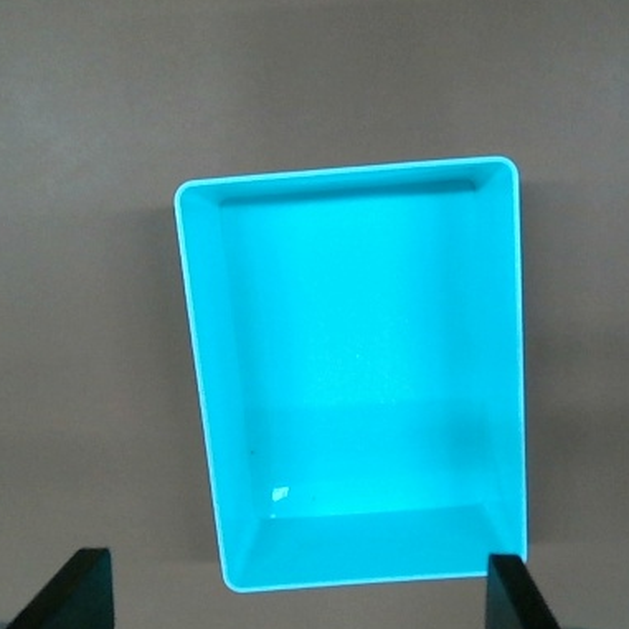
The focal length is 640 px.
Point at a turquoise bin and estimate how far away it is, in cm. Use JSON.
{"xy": [352, 294], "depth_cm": 55.1}
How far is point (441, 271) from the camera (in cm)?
54.5
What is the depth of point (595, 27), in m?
0.511
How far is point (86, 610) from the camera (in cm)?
13.5
